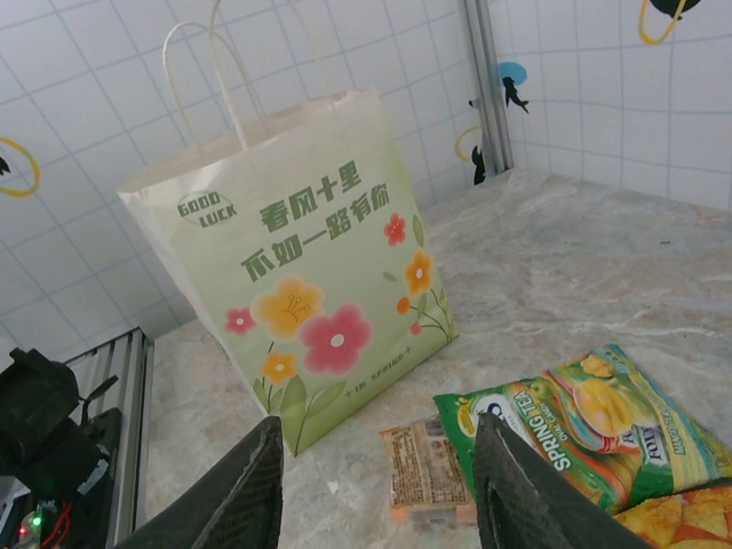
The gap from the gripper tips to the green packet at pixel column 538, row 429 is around 26.6 cm.
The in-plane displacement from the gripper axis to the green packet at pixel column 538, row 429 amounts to 11.6 cm right and 16.7 cm down.
